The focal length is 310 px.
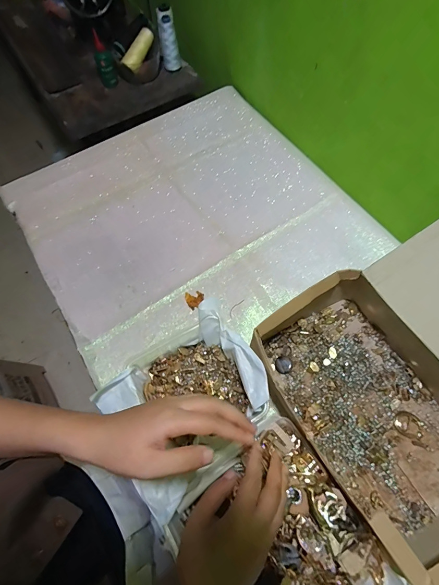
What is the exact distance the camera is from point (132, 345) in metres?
0.528

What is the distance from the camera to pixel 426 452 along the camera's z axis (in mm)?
437

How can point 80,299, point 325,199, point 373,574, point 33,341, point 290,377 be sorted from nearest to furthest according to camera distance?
point 373,574, point 290,377, point 80,299, point 325,199, point 33,341

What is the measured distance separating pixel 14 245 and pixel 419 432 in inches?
65.60

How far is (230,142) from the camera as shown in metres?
0.722

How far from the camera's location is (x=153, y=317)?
0.548 m

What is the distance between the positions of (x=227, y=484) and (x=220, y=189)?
1.790 feet

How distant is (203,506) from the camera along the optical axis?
282 mm

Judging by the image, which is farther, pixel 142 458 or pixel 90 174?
pixel 90 174

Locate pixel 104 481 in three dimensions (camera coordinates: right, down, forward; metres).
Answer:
(-0.146, 0.239, 0.387)

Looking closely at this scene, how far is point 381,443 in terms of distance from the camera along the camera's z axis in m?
0.439

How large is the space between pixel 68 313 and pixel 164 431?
370 mm

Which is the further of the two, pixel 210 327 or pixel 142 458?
pixel 210 327

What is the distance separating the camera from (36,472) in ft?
0.927

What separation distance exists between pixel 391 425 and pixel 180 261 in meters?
0.441

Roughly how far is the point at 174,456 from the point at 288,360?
295 mm

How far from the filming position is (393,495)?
0.417 m

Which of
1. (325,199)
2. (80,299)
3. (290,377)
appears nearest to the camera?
(290,377)

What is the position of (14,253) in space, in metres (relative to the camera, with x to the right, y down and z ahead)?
(-0.960, -0.184, 1.434)

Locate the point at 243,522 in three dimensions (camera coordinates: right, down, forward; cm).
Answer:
(2.0, 19.6, 26.1)

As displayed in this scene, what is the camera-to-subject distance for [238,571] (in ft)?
0.831

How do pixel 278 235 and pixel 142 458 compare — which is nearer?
pixel 142 458

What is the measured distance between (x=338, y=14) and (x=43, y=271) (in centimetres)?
65.7
